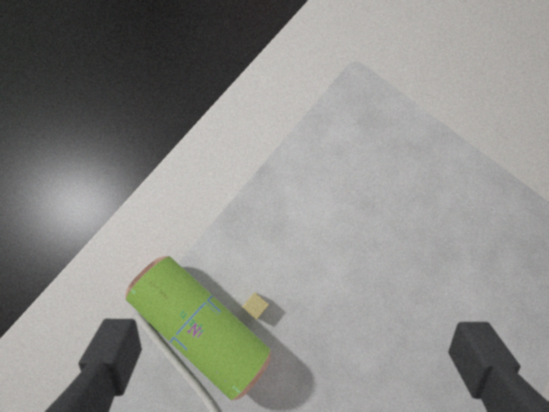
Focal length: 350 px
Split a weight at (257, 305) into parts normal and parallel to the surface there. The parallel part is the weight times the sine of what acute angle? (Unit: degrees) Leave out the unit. 0
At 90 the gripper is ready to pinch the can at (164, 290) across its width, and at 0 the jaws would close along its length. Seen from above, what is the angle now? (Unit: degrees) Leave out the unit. 41
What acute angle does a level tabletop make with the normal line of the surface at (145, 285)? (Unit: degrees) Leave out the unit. 85
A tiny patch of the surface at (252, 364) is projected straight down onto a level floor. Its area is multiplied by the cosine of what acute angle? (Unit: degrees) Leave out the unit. 23
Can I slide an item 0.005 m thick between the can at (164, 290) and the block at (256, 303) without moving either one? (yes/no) yes
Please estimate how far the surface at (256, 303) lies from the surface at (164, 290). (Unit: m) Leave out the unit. 0.087
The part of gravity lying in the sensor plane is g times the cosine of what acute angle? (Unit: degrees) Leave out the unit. 77
